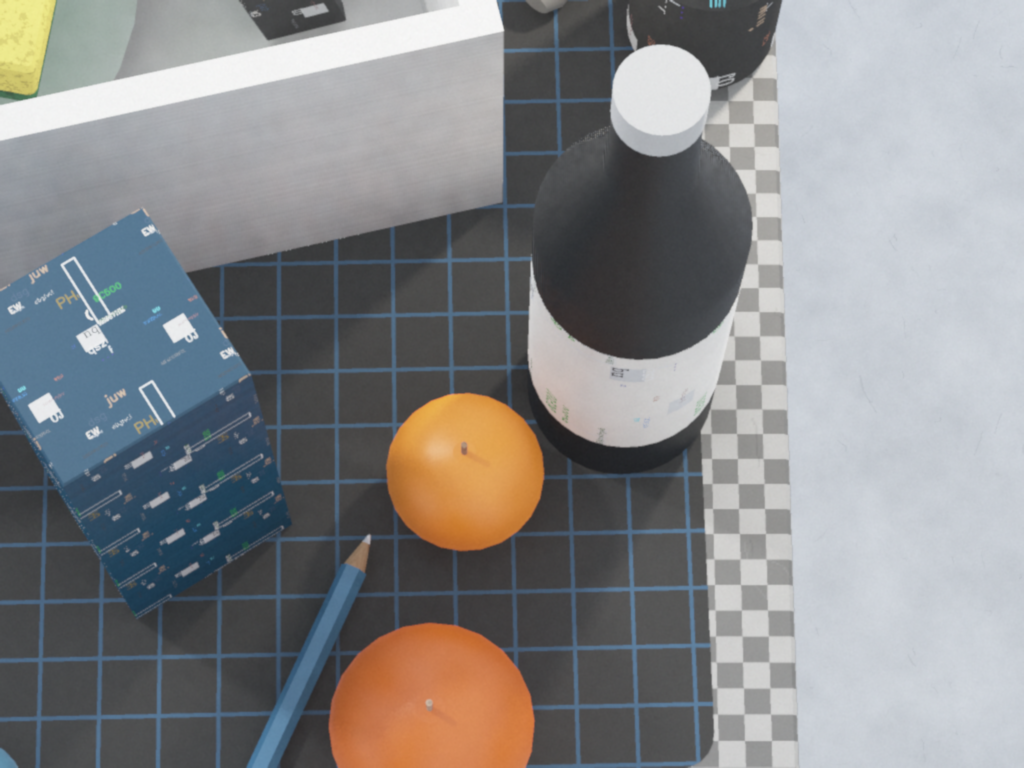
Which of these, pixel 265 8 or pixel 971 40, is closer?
pixel 265 8

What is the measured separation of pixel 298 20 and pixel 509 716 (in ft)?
1.037

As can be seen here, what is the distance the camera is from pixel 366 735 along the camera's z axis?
1037mm

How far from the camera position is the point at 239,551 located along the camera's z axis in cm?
111.6

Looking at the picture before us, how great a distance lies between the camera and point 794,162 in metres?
1.984

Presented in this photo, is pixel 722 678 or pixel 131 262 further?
pixel 722 678

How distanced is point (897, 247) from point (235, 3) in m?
0.867

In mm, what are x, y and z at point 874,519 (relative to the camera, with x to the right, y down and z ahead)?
(246, 92, 1906)

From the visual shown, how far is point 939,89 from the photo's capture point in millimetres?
2002

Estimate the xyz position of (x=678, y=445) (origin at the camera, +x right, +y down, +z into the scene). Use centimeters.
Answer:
(6.6, 2.5, 112.0)

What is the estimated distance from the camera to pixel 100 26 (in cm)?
116.9

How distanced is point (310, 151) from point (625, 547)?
8.05 inches

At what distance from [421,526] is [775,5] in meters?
0.255

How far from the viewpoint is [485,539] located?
42.91 inches

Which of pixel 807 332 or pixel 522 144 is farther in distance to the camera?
pixel 807 332

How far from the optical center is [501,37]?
1012 mm

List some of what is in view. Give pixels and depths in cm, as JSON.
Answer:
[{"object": "box", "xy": [139, 412], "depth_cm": 93.3}]

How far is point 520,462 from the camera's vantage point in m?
1.084
